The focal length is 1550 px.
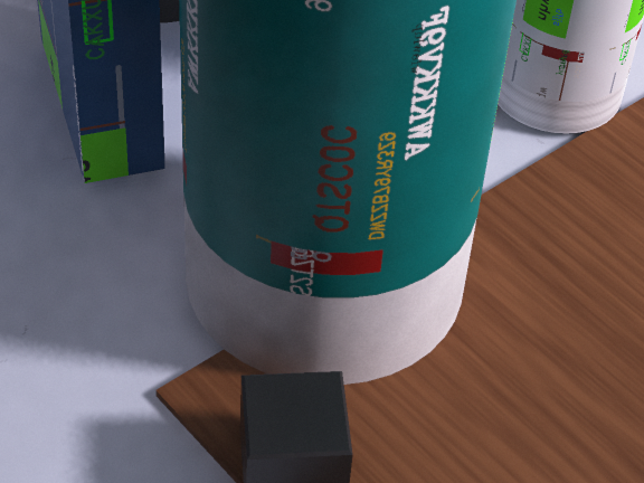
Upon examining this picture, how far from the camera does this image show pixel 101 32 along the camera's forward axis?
0.47 m

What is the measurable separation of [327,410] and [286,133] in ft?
0.26

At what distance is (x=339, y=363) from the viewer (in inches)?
17.87

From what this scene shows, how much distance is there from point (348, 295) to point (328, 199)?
0.04 metres

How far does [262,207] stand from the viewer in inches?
16.23

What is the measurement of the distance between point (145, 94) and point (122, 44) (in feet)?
0.08

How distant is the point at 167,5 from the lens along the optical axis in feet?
1.87

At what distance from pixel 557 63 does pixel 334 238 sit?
14.2 centimetres

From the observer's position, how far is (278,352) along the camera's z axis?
0.45 m

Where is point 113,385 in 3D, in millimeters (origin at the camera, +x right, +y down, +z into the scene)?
(-62, 43, 461)

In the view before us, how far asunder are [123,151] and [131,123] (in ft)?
0.04

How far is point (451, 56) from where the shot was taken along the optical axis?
1.235ft

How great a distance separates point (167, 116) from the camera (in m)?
0.54

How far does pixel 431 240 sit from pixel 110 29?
0.403ft

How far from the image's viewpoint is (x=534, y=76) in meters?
0.53

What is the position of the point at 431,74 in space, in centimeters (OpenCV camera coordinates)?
(2.7, -4.1, 37.7)

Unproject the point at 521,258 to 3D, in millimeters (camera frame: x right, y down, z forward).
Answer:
(64, 6, 500)

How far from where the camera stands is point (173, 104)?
0.55 meters
